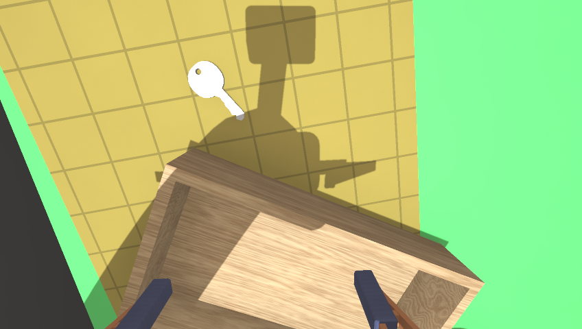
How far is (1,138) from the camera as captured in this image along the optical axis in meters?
0.445

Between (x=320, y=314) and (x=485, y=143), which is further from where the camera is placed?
(x=320, y=314)

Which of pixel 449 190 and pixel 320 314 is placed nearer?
pixel 449 190

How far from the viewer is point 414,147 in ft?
0.627

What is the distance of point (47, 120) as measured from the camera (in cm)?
17.2

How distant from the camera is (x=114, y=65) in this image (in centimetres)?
16.5

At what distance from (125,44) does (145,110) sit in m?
0.043

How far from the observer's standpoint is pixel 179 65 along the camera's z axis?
0.167 meters

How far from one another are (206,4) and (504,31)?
207 millimetres

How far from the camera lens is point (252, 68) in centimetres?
17.0

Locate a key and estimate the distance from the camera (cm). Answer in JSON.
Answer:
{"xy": [212, 86], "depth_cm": 16.8}

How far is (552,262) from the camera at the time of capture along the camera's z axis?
22.9 cm

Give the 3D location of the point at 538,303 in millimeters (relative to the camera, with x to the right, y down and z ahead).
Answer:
(246, 139, 241)

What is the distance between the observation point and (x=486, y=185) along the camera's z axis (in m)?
0.204

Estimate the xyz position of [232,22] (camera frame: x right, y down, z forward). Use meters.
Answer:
(-0.039, -0.094, 0.162)

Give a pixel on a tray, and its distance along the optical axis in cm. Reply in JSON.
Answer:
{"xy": [281, 258], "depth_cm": 20.8}

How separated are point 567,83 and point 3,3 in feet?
1.293

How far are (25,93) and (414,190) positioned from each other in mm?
296

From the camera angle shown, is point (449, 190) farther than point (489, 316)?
No
